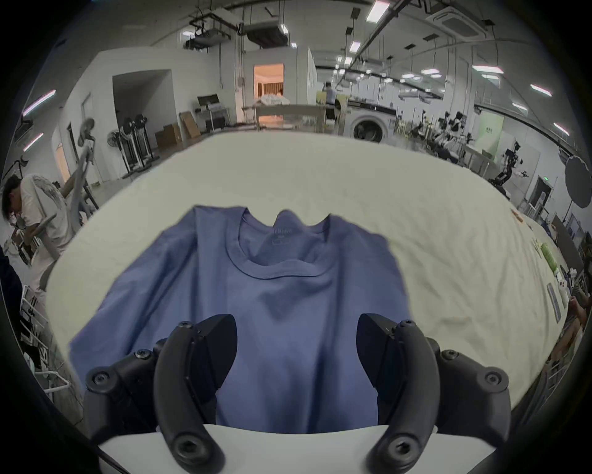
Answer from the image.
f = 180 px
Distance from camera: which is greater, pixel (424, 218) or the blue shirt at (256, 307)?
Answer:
pixel (424, 218)
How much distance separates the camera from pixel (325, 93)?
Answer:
around 197.1 in
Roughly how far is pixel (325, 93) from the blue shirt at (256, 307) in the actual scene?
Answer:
around 290.0 in
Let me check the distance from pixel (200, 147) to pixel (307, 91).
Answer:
around 254.8 in
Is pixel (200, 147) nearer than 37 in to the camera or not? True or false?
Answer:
true
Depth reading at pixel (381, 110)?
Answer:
around 56.6 in
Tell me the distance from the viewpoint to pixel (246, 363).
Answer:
around 4.8 in
